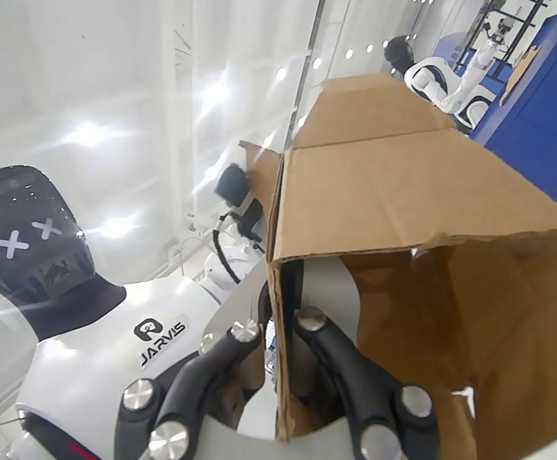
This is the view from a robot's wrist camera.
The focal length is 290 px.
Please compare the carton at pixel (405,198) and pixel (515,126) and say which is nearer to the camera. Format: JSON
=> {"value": "carton at pixel (405,198)"}
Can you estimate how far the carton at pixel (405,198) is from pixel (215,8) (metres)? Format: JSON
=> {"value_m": 4.664}
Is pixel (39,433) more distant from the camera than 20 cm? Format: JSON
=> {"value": true}
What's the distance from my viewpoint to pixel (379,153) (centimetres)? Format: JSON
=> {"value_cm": 12.8}
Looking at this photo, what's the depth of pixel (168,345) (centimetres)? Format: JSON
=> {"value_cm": 35.1}
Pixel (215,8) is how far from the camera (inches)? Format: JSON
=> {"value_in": 146.2}
